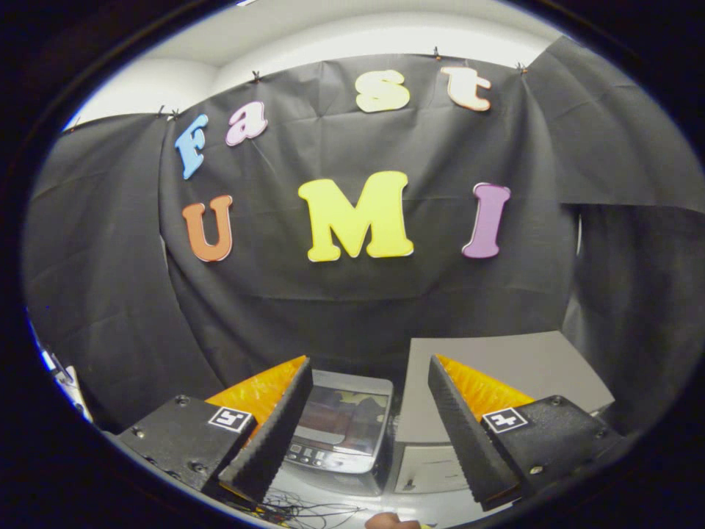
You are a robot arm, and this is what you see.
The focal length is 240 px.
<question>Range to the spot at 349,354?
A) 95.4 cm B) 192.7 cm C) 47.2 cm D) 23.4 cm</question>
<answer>A) 95.4 cm</answer>
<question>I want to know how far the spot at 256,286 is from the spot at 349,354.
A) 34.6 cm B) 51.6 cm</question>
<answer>B) 51.6 cm</answer>
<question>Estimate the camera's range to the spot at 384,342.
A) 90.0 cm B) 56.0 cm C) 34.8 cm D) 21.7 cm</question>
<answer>A) 90.0 cm</answer>
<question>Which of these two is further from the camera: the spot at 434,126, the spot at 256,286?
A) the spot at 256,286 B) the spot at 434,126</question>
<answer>A) the spot at 256,286</answer>
